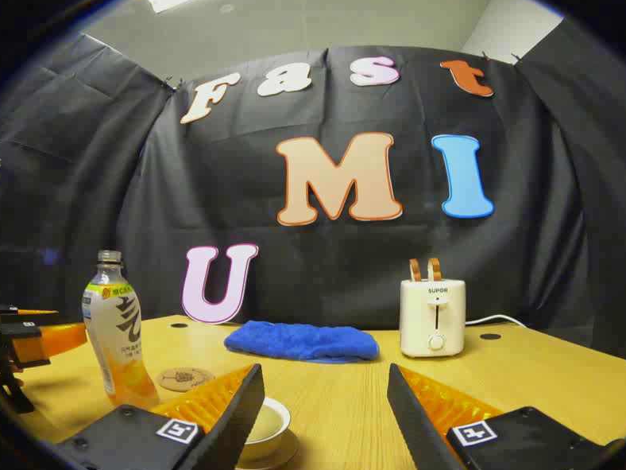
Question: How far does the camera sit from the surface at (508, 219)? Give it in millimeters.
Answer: 584 millimeters.

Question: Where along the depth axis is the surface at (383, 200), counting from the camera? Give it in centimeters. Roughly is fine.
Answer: 72 centimeters.

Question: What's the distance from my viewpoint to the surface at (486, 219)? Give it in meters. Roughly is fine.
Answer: 0.61 meters.

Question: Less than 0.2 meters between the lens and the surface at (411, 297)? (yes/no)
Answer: No.

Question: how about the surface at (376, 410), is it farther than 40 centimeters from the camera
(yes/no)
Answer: No.

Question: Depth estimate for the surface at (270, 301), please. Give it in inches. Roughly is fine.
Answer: 31 inches.

